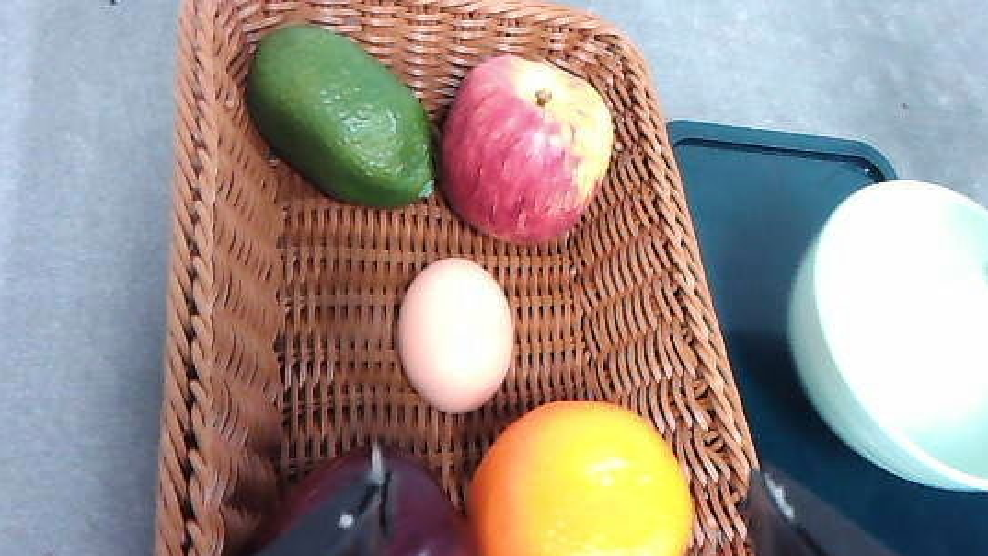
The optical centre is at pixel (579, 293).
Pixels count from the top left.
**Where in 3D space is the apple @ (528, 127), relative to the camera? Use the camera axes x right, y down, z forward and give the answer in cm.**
(-2.0, -6.4, 32.5)

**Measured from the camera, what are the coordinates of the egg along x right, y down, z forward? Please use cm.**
(-4.6, 1.2, 31.0)

